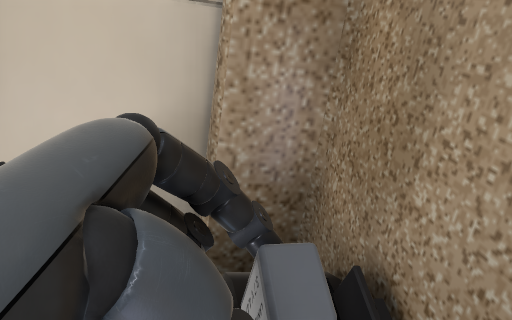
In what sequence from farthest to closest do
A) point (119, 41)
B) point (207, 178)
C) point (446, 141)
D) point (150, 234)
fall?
point (119, 41) → point (446, 141) → point (207, 178) → point (150, 234)

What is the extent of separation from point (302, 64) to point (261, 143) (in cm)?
6.1

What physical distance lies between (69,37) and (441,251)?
0.785 ft

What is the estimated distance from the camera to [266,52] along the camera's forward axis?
0.27m

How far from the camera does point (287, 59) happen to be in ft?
0.90

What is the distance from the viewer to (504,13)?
157mm

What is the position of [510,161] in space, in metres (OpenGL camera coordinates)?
(0.093, -0.001, -0.152)

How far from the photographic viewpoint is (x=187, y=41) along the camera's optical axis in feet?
0.90

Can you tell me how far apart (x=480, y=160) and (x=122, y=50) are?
0.701ft

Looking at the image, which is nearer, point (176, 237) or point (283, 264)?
point (176, 237)

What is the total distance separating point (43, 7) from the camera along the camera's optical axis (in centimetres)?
24.6

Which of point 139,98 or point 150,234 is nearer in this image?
point 150,234

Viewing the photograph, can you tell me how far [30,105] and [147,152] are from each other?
19.0 cm

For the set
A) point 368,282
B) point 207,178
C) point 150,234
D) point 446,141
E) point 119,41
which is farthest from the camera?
point 119,41

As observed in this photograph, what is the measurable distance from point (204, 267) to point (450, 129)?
0.444 feet

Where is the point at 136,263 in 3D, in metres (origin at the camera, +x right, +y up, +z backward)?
(-0.024, -0.021, -0.083)

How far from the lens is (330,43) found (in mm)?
276

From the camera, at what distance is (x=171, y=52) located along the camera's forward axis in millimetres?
274

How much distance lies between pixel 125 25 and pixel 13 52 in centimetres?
6.8

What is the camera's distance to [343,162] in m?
0.27

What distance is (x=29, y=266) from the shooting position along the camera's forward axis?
64 millimetres

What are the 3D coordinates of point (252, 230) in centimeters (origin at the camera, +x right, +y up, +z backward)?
(-0.1, -3.0, -17.7)

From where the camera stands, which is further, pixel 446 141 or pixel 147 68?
pixel 147 68
